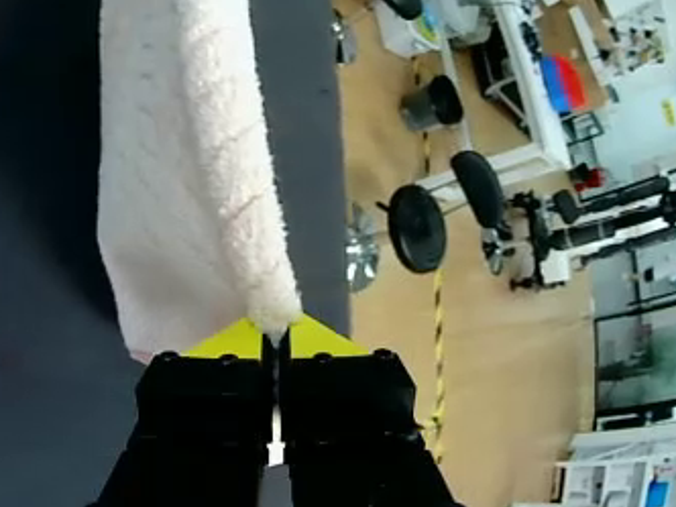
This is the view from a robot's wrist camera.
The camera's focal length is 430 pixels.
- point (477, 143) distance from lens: 2.5 m
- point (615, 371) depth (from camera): 3.7 m
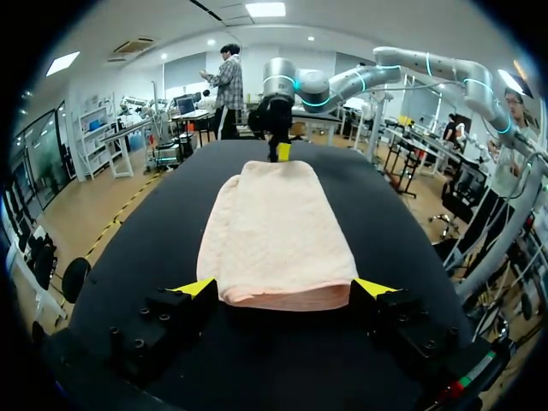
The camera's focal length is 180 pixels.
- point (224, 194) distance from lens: 0.4 m
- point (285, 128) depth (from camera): 0.4 m
